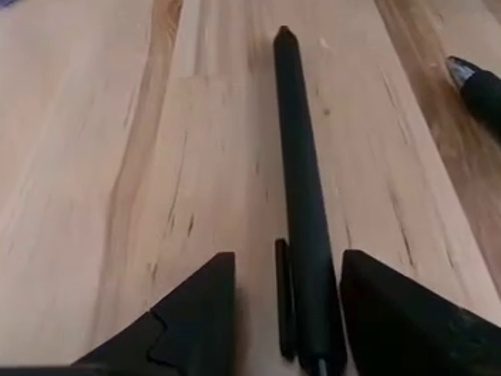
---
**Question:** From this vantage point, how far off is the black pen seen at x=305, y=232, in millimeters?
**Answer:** approximately 113 millimeters

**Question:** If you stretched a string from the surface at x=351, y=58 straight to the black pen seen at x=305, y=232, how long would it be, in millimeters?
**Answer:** approximately 89 millimeters

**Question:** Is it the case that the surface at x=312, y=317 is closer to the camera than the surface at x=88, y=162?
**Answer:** yes

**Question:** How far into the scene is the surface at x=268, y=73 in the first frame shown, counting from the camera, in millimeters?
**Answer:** approximately 173 millimeters

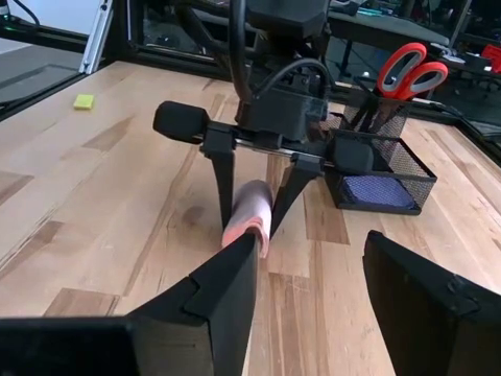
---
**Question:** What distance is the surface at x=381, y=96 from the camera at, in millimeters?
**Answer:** approximately 416 millimeters

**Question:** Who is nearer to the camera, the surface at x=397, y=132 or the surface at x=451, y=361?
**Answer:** the surface at x=451, y=361

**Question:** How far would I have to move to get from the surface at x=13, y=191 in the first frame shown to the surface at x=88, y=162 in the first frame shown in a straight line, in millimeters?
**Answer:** approximately 25 millimeters

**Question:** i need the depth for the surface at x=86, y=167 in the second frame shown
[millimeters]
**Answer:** approximately 371 millimeters

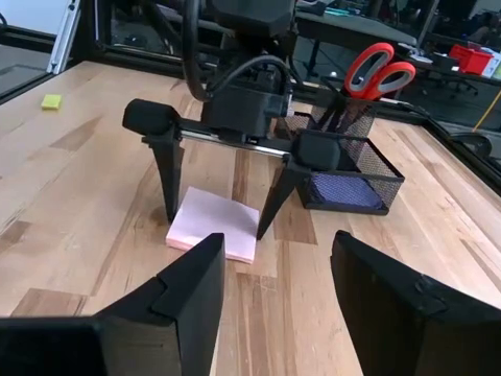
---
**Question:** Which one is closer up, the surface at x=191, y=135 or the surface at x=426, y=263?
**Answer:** the surface at x=191, y=135

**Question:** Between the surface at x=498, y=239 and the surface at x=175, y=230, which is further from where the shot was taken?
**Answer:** the surface at x=498, y=239

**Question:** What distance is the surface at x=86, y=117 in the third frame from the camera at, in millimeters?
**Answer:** approximately 466 millimeters

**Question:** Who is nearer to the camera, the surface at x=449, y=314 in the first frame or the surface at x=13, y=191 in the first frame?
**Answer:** the surface at x=449, y=314 in the first frame

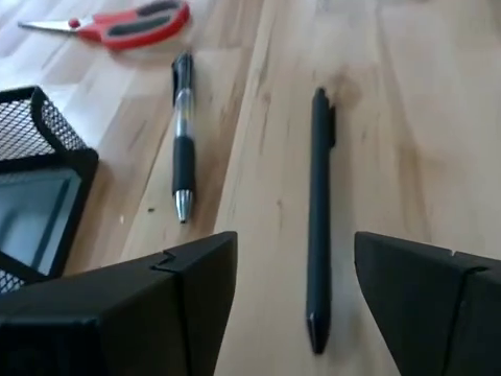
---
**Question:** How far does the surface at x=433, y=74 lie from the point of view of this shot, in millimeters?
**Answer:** approximately 207 millimeters

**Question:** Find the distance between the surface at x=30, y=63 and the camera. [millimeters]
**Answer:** approximately 306 millimeters

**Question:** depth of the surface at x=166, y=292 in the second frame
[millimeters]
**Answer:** approximately 68 millimeters

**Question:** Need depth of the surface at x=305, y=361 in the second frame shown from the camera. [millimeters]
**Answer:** approximately 218 millimeters

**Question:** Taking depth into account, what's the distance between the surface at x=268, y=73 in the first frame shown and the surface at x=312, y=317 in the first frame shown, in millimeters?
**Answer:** approximately 103 millimeters

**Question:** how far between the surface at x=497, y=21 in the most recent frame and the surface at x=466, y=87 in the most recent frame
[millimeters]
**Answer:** approximately 75 millimeters

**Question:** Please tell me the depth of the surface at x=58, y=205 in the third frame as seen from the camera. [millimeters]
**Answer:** approximately 306 millimeters

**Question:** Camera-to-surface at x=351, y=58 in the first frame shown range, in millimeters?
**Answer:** approximately 175 millimeters

